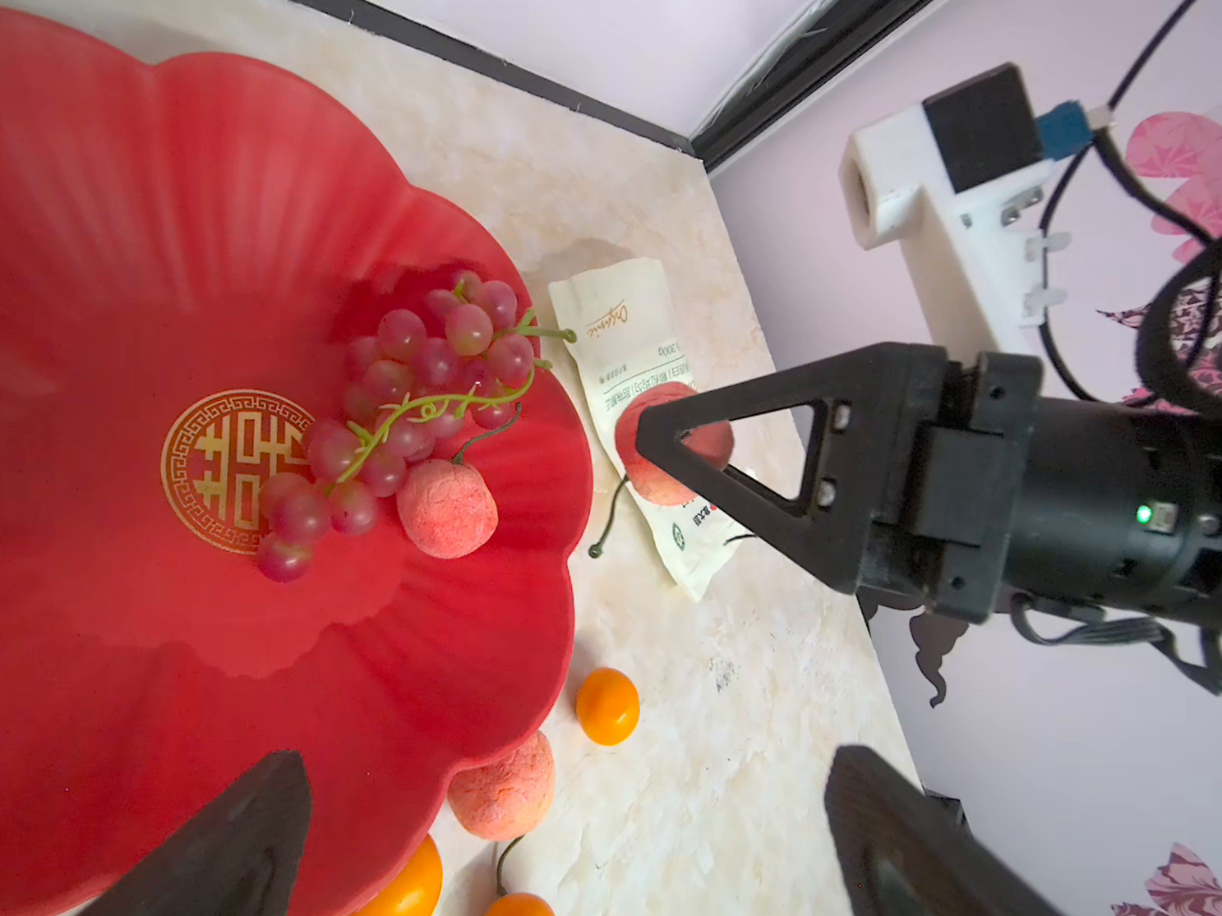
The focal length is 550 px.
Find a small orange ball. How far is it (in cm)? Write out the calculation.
Location: (606, 700)
Endpoints: (576, 706), (639, 706)
Size in the image = 639 - 576 = 63 px
Physical size: about 3.1 cm
Depth = focal length * physical size / size in the image = 550 * 3.1 / 63 = 27.1 cm
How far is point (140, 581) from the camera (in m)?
0.174
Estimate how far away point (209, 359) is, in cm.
20.5
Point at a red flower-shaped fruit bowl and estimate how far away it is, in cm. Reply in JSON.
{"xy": [86, 251], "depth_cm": 17.5}
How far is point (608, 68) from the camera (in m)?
0.477
